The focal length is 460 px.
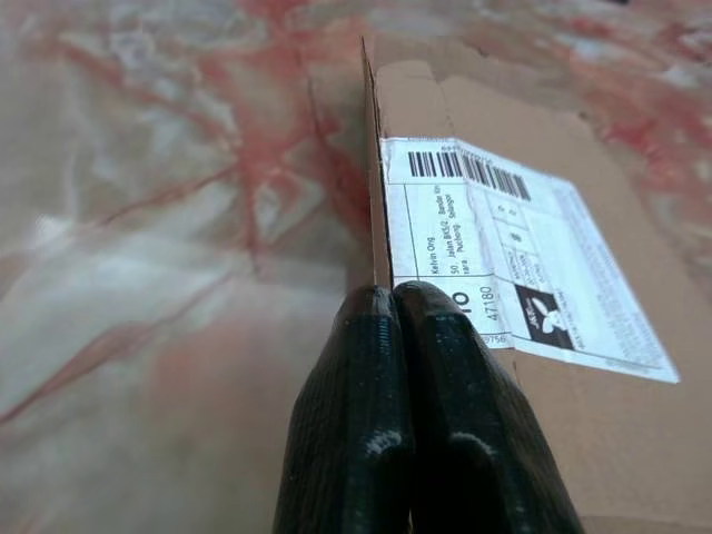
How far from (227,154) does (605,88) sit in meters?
0.27

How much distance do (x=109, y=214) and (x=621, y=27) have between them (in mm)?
448

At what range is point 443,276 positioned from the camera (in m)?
0.14

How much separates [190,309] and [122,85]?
0.15 metres

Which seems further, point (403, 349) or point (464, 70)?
point (464, 70)

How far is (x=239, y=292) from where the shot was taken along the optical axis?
155 mm

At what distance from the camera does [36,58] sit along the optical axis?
236 millimetres

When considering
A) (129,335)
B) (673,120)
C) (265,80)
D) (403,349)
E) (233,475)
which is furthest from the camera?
(673,120)

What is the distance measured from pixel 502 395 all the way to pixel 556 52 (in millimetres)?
358

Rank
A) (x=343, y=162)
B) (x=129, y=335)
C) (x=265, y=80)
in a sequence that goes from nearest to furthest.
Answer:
1. (x=129, y=335)
2. (x=343, y=162)
3. (x=265, y=80)

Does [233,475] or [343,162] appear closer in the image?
[233,475]

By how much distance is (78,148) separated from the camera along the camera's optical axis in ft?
0.64

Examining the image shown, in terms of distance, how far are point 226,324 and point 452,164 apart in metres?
0.10

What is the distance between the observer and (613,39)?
378 millimetres

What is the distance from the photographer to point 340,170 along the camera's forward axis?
0.20m

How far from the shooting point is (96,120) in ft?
0.69

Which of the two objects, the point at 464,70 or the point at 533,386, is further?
the point at 464,70

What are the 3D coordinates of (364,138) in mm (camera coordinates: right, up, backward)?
(3, 63, -221)

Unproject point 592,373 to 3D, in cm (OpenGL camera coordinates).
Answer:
(6.8, -3.1, -12.9)

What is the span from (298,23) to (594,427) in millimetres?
300

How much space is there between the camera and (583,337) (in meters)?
0.14

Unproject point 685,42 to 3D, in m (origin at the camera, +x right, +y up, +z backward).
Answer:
(0.294, 0.201, -0.399)

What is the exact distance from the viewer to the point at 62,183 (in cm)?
18.1
